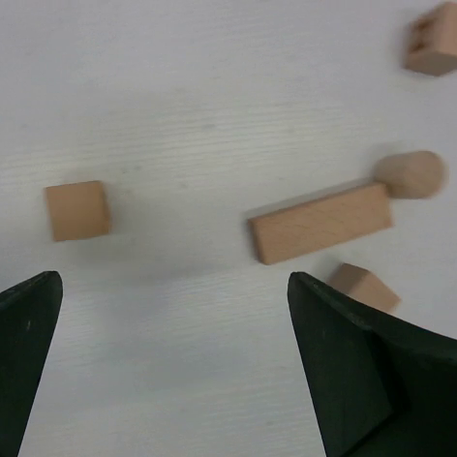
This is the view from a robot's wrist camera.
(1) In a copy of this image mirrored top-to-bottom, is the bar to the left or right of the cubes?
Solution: right
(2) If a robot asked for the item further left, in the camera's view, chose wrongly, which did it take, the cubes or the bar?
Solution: the bar
